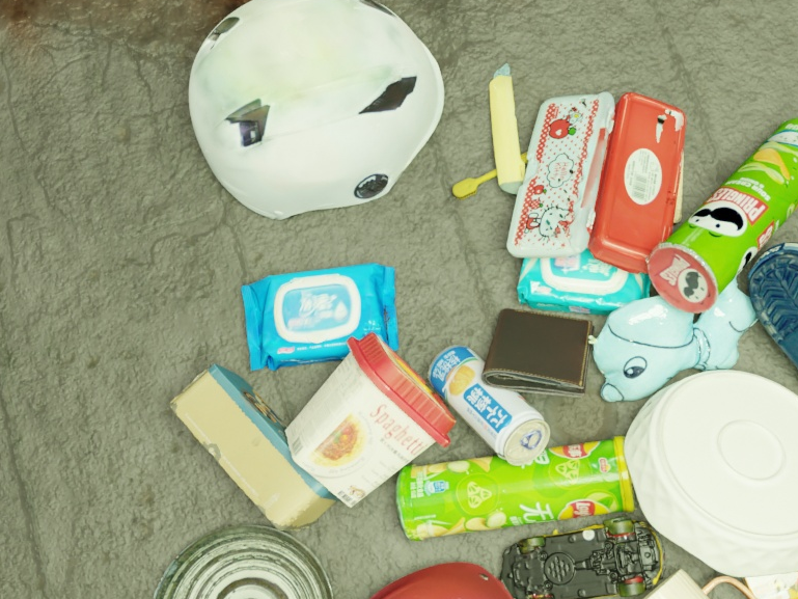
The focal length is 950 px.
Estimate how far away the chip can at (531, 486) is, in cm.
88.8
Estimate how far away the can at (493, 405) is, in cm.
88.6
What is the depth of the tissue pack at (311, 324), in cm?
94.5
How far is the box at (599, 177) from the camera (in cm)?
91.9
